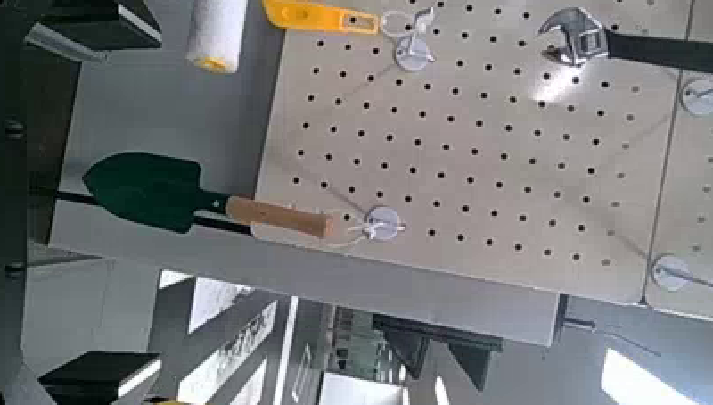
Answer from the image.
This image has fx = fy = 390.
Straight-line distance, the spot at pixel (594, 375) to the roller at (218, 27): 326.1 centimetres.
Between the spot at pixel (585, 284) and the trowel at (188, 197), the one that comes first in depth is the trowel at (188, 197).
Of the roller at (218, 27) and the spot at pixel (282, 95), the one with the larger depth is the spot at pixel (282, 95).
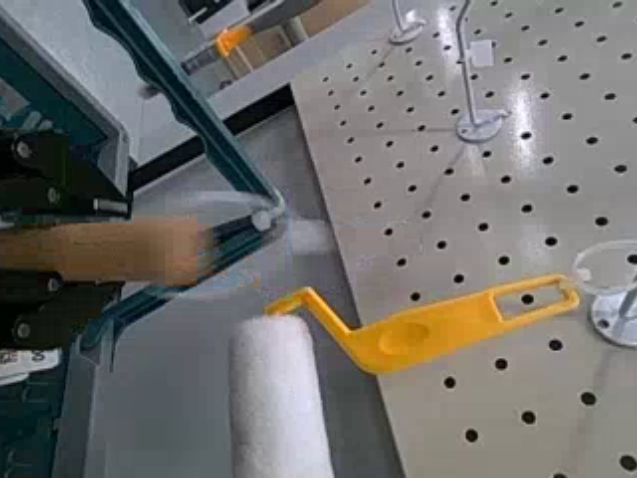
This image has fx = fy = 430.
Straight-line distance, the spot at pixel (524, 130) to the spot at pixel (275, 331): 23.8 centimetres.
Between the spot at pixel (275, 331) and the spot at pixel (110, 447), the one that comes first in depth is the spot at pixel (275, 331).
Of the spot at pixel (482, 389) and the spot at pixel (440, 230), the one with the larger depth is the spot at pixel (440, 230).
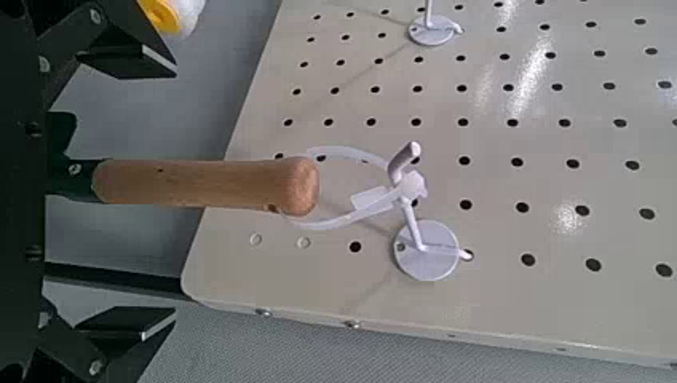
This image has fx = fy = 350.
Straight-line distance, the white hook at (419, 240) to the handle at (200, 182): 10.2 centimetres.
Between the white hook at (419, 240) and the handle at (200, 182), the one that comes first in depth is the handle.
